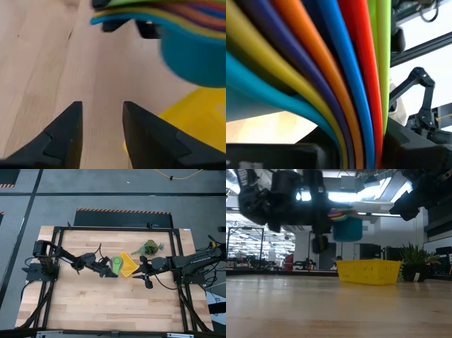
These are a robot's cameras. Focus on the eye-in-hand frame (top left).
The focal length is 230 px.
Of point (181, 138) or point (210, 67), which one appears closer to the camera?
point (181, 138)

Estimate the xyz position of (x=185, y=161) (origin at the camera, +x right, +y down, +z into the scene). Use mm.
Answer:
(18, 19, 60)

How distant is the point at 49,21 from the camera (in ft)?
1.261

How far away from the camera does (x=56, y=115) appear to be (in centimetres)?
27.2

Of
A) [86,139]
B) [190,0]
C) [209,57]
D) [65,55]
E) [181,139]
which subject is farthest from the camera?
[65,55]

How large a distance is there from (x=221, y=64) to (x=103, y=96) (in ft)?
0.520

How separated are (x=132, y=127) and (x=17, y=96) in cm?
23.3

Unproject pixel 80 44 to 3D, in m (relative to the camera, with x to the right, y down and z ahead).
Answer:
(-0.052, -0.064, 0.353)

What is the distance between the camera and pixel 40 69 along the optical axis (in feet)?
1.034

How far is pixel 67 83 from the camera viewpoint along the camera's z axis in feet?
0.995

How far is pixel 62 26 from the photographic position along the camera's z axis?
37.7 cm

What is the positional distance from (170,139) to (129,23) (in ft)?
1.121

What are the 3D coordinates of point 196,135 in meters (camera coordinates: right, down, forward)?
(0.093, 0.058, 0.271)

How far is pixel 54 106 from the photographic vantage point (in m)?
0.280

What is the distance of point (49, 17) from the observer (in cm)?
39.0

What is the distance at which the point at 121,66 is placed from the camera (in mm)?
329

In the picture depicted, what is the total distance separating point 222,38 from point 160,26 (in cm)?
4.3

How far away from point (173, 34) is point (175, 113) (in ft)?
0.304

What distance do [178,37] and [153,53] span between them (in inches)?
7.25

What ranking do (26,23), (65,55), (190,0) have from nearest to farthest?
(190,0), (65,55), (26,23)

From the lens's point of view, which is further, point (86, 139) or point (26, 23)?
point (26, 23)

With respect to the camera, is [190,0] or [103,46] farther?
[103,46]

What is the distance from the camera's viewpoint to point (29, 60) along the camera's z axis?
1.064 feet
